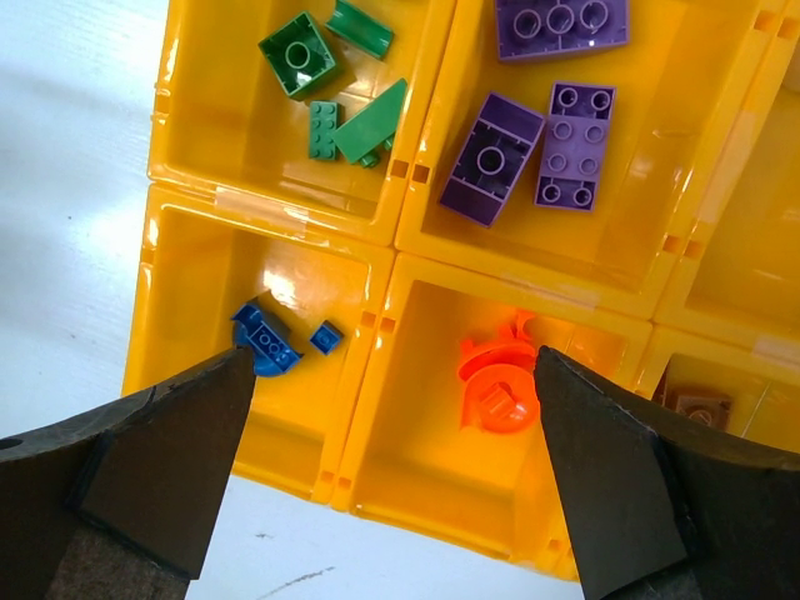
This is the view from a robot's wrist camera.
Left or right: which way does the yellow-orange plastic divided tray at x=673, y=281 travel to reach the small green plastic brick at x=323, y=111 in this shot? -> left
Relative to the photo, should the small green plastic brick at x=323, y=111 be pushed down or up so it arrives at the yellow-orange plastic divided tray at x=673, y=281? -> down
